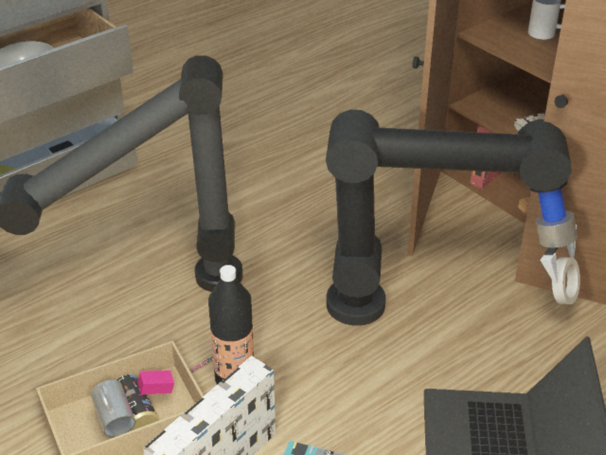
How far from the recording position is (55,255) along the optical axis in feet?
7.982

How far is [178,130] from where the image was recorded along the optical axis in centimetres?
287.5

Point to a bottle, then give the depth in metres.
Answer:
[230, 324], 1.953 metres

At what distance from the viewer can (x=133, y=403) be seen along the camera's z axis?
1.969 meters

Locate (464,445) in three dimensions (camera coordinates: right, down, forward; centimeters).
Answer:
(32.6, 43.9, 195.6)

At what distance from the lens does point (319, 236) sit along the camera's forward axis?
2489 mm

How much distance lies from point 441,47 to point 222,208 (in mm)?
622

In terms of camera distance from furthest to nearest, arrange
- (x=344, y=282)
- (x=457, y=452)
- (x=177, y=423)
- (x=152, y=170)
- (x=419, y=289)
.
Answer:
(x=152, y=170) → (x=419, y=289) → (x=344, y=282) → (x=457, y=452) → (x=177, y=423)

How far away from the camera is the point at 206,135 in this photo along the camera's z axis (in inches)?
81.35

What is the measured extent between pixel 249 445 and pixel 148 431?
203 mm

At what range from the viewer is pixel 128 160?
2.675 m

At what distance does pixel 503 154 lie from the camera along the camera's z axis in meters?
2.004

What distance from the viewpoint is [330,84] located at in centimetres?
307.7

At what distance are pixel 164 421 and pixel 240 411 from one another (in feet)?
0.610

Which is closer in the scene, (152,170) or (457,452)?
(457,452)

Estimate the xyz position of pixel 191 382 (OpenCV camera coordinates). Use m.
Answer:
(-0.232, 0.323, 2.021)

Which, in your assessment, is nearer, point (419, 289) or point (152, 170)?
point (419, 289)

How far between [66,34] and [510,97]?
1211mm

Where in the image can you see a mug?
[113, 408]
